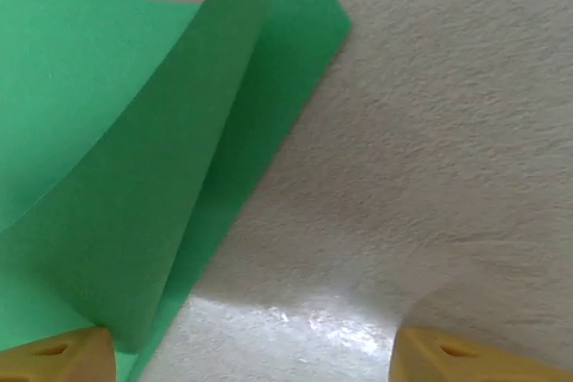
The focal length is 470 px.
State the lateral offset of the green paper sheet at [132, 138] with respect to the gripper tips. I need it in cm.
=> 2.0 cm to the left, roughly.
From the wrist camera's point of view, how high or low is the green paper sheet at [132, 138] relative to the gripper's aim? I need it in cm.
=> Estimate: 4.4 cm up.
